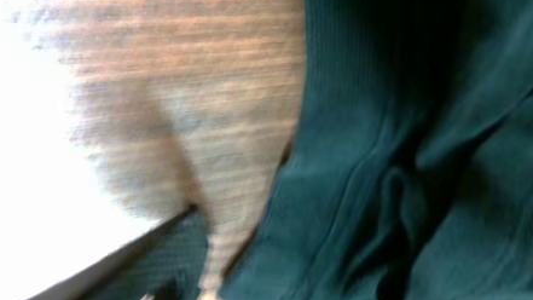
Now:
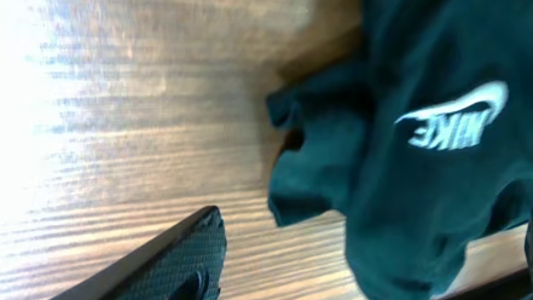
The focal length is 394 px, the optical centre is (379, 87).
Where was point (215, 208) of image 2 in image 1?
on the gripper
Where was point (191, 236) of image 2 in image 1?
on the gripper
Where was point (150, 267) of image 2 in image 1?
on the gripper
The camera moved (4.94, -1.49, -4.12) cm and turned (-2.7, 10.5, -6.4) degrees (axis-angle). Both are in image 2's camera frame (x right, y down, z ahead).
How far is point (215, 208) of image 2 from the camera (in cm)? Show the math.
Same point in image 1: it moves with the camera, so can't triangulate
Depth ≈ 9.1 cm
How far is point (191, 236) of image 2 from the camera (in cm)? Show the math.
Same point in image 1: it moves with the camera, so can't triangulate
Depth ≈ 7.8 cm
